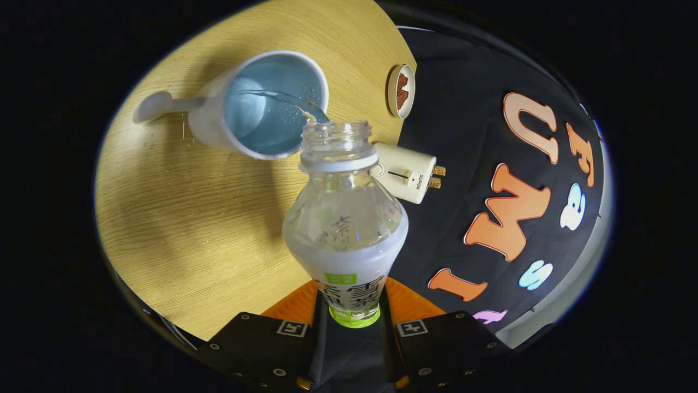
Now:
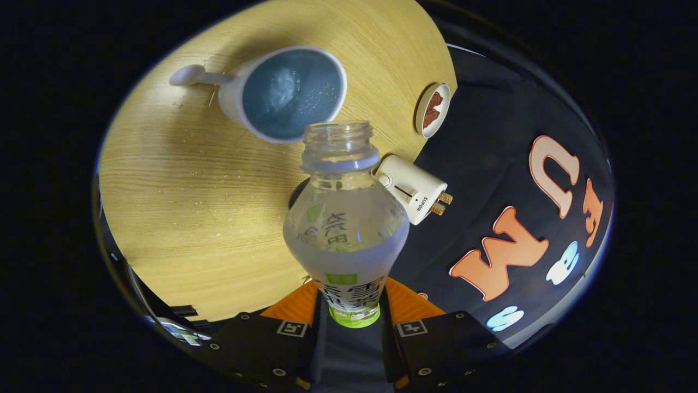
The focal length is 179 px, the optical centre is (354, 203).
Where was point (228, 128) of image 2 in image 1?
[210, 157]
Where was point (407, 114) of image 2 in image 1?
[380, 101]
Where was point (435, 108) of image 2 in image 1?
[403, 89]
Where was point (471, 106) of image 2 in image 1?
[435, 78]
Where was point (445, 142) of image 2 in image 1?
[421, 118]
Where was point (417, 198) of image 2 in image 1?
[413, 178]
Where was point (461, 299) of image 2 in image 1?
[484, 265]
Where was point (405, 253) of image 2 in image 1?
[412, 236]
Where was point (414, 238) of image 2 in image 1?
[420, 216]
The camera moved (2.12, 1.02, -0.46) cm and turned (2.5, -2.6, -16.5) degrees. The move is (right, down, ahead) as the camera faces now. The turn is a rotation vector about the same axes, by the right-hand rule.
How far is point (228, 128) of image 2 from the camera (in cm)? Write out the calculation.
Same point in image 1: (210, 157)
Lens distortion: too large to triangulate
Estimated depth: about 14.1 cm
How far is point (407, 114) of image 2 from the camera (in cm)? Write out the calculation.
Same point in image 1: (380, 101)
Lens distortion: too large to triangulate
Estimated depth: about 37.8 cm
